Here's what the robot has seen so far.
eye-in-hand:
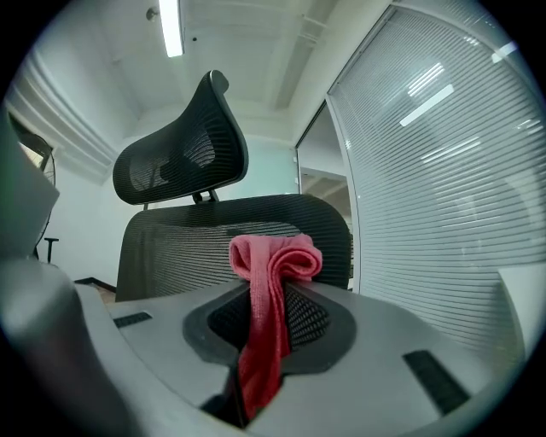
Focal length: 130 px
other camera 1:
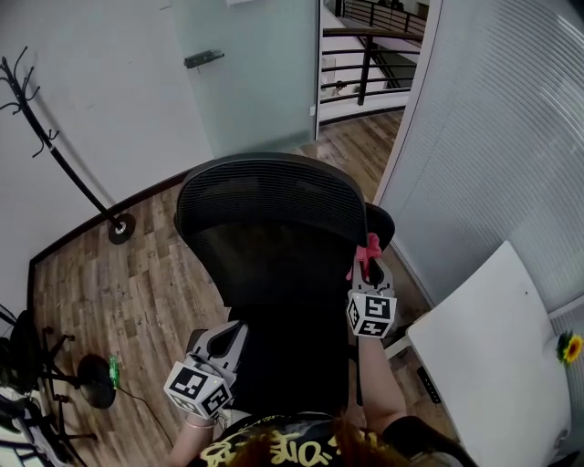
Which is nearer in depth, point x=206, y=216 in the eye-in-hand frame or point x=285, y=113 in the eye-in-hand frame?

point x=206, y=216 in the eye-in-hand frame

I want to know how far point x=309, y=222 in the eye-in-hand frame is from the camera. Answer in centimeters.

15.3

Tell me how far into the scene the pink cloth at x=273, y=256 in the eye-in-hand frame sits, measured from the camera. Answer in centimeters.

9.7

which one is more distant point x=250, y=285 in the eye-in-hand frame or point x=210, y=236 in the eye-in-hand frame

point x=210, y=236 in the eye-in-hand frame

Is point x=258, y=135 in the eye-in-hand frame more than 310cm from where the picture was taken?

no

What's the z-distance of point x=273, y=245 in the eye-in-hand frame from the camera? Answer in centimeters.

10.3

